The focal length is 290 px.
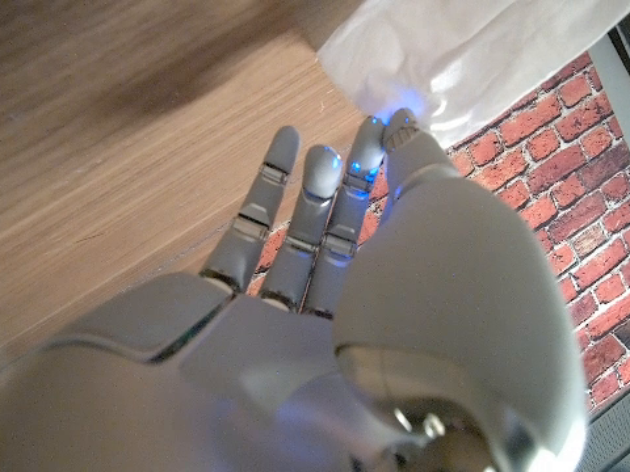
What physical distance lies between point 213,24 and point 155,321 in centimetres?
12.8

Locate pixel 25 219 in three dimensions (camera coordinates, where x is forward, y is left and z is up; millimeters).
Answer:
(191, 166, 8)

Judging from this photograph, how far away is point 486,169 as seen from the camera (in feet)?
2.351

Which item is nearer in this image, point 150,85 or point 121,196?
point 150,85

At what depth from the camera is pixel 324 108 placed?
0.912ft

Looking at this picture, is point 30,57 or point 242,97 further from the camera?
point 242,97

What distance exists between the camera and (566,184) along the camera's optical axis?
28.10 inches

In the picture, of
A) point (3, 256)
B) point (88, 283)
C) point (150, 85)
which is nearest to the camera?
point (150, 85)

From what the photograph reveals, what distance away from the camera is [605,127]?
719 millimetres

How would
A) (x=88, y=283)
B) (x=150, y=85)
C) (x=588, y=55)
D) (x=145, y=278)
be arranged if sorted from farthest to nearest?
1. (x=588, y=55)
2. (x=145, y=278)
3. (x=88, y=283)
4. (x=150, y=85)

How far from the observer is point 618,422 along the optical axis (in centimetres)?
115.8

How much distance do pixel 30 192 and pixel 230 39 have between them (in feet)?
0.421

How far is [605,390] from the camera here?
69.7 cm

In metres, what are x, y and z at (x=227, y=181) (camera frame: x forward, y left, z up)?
(0.304, 0.084, 0.050)

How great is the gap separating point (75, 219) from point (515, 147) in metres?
0.876

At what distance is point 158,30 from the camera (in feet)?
0.421

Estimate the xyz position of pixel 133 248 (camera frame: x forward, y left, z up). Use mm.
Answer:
(321, 182, -12)

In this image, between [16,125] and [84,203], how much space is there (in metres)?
0.082

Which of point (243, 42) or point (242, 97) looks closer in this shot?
point (243, 42)

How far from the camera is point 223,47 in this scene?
0.503ft

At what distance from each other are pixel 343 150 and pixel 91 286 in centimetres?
34.9

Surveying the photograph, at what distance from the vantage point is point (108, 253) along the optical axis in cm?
29.9

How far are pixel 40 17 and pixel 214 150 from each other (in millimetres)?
131
